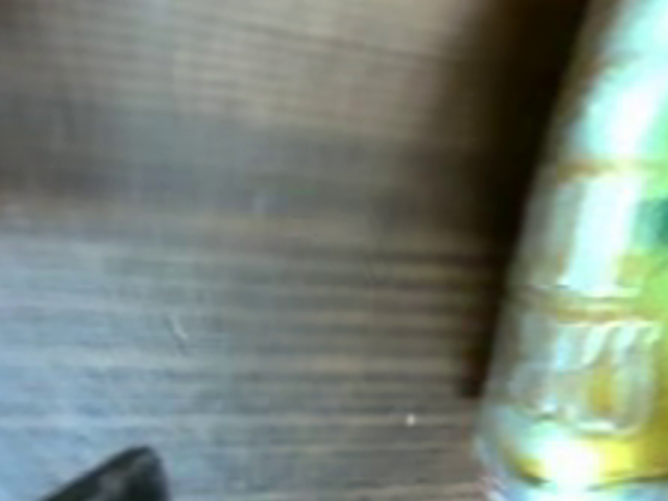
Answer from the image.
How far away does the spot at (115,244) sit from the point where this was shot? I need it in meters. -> 0.127 m
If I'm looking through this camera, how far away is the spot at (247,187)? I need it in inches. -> 5.1 in
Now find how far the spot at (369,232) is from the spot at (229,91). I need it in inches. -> 1.1 in
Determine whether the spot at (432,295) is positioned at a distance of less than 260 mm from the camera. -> yes
